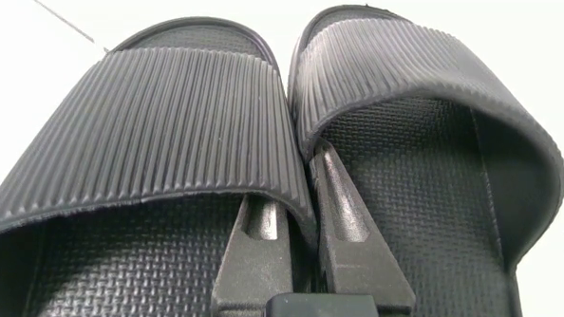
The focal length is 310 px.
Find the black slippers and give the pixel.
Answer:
(190, 134)

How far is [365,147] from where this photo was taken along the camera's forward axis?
15.5 centimetres

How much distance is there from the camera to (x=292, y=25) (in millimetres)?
408

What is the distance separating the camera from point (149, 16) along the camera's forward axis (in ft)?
1.316

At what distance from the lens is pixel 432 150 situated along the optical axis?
5.92 inches
